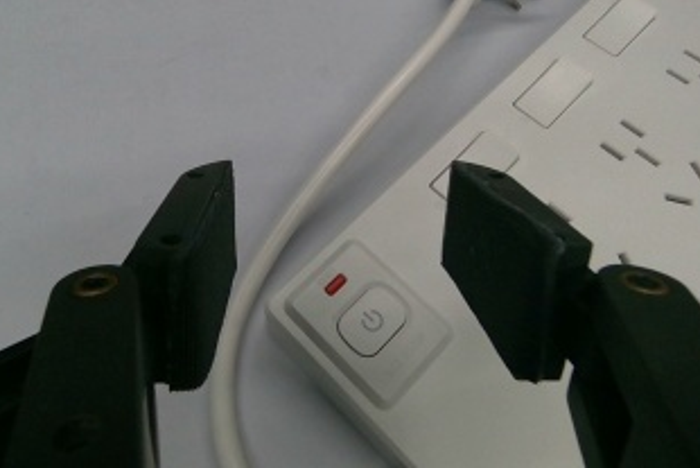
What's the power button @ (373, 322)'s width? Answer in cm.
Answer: about 1.3 centimetres
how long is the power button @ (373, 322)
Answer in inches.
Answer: about 0.7 inches
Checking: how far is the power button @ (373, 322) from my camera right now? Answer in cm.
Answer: about 12.9 centimetres
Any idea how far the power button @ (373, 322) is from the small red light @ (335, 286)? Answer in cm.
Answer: about 1.4 centimetres
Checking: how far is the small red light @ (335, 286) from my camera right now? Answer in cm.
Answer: about 13.4 centimetres
